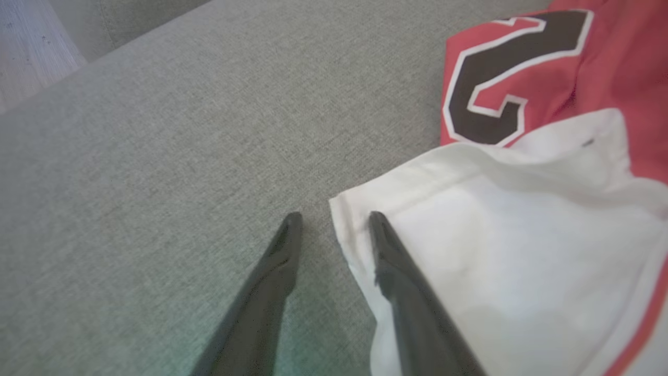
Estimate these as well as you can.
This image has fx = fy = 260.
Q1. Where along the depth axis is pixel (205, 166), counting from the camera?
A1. ~11.6 centimeters

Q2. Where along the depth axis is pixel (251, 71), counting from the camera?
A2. ~14.0 centimeters

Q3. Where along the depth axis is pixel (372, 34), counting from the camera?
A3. ~15.5 centimeters

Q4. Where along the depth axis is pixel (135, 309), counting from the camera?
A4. ~9.3 centimeters

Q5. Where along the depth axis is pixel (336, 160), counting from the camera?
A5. ~12.0 centimeters

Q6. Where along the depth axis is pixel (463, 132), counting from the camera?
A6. ~10.5 centimeters

